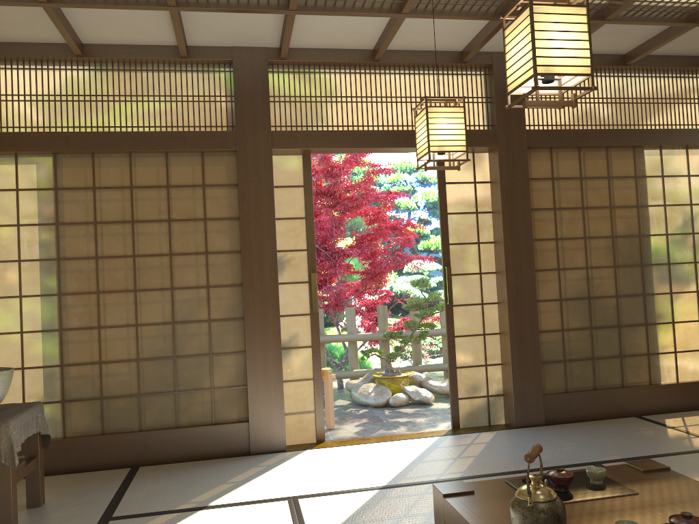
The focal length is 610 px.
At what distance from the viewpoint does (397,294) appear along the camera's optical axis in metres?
11.2

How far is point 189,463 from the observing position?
13.8ft

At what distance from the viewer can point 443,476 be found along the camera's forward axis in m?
3.65

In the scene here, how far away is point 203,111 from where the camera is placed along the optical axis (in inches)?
178

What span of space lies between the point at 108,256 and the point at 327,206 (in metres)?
3.41

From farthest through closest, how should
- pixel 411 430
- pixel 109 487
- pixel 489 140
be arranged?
pixel 411 430 > pixel 489 140 > pixel 109 487

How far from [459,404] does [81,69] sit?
3822 mm

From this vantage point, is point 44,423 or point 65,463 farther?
point 65,463

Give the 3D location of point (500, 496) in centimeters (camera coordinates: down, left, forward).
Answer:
(90, -58, 233)

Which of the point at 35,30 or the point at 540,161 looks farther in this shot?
the point at 540,161

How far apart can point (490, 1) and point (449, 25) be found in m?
0.40

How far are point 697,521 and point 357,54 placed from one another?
151 inches

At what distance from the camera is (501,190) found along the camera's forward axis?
189 inches

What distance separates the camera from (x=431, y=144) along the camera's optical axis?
3.20 m

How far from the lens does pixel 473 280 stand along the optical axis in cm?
495

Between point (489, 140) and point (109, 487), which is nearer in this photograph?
point (109, 487)

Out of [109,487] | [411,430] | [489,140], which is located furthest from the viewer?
[411,430]

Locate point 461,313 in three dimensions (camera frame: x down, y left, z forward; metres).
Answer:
(0.42, -0.91, 4.91)

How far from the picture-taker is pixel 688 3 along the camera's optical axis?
405 centimetres

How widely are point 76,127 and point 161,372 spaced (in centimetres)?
186

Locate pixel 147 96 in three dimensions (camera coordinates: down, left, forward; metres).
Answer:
(-1.22, 1.49, 4.44)

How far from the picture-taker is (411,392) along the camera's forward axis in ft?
20.8

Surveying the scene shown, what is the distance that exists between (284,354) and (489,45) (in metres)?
2.88
